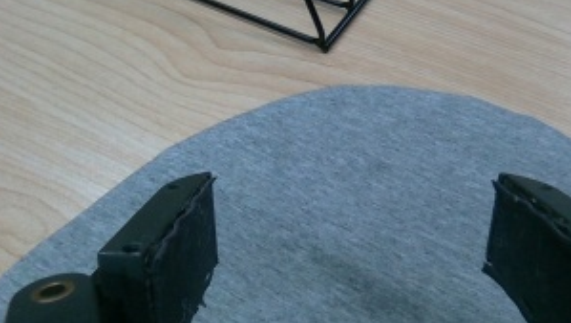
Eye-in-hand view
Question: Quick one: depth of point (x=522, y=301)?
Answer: 83 mm from the camera.

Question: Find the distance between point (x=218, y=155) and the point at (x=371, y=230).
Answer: 67 mm

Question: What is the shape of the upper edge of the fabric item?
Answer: Rounded, curving outward.

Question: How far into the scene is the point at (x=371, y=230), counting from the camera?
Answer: That's 152 mm.

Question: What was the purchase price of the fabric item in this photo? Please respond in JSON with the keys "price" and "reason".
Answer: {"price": null, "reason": "The purchase price cannot be determined from the photo."}

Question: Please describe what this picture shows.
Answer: The picture shows a piece of grey fabric on a light wood-grain surface, with part of a black wire object at the top and two dark gripper fingers at the lower left and right.

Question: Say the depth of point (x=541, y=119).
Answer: Its depth is about 180 mm.

